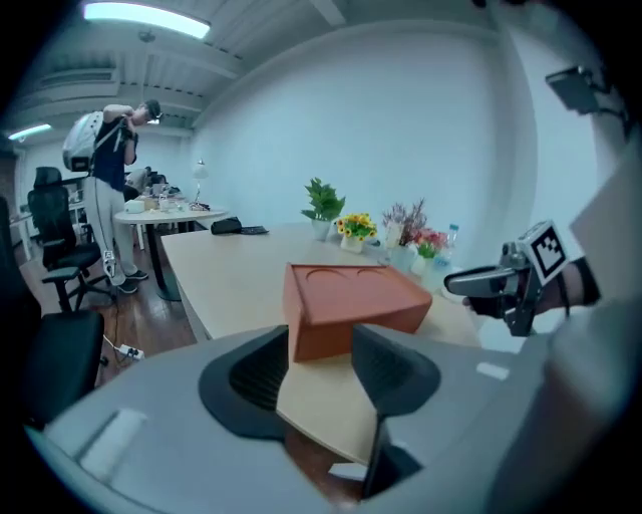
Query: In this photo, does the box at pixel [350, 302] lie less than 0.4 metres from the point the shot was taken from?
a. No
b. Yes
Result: b. Yes
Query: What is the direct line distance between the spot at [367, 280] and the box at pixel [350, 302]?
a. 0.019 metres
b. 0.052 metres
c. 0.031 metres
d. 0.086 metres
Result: d. 0.086 metres
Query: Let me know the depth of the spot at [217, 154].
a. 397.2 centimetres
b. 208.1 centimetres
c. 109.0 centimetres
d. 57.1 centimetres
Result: b. 208.1 centimetres
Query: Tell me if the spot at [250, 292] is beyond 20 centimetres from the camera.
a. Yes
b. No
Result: a. Yes
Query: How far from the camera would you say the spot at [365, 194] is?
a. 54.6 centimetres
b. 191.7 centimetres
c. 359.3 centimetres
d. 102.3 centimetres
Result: d. 102.3 centimetres
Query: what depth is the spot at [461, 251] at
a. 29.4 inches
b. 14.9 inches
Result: a. 29.4 inches
